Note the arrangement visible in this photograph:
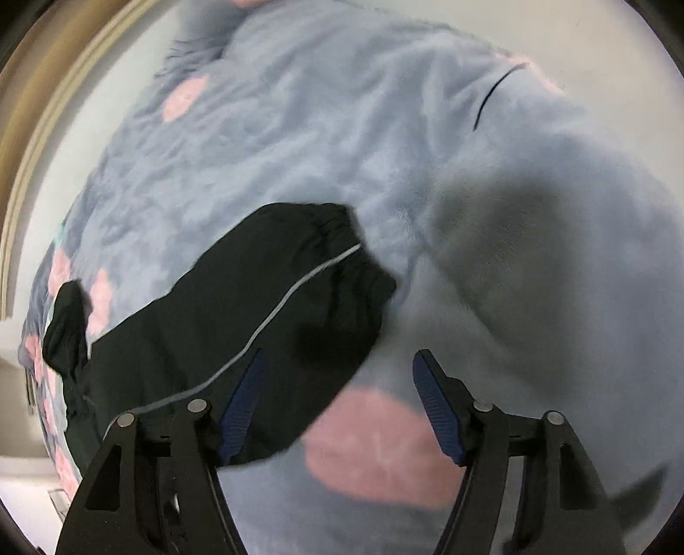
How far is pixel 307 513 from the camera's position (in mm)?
177

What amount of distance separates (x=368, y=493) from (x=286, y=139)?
13.73 inches

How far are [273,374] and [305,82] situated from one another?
11.81 inches

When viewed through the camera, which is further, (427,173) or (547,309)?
(427,173)

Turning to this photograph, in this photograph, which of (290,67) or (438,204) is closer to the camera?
(438,204)

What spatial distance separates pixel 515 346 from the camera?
15.0 cm

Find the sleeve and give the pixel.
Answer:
(253, 314)

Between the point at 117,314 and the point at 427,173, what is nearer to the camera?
the point at 427,173

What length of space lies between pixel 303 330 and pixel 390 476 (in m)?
0.14

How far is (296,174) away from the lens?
0.823ft

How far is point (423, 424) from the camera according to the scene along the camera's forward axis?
169 mm

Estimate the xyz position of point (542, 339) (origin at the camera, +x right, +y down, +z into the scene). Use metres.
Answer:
(0.131, 0.040, 0.139)

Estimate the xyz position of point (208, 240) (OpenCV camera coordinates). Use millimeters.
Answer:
(-149, -42, 278)

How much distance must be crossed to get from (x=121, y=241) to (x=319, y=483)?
1.595ft

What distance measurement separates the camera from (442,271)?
0.589ft

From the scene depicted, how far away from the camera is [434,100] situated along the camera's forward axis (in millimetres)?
173

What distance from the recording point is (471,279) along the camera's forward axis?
0.553 ft

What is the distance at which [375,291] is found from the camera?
0.631 ft
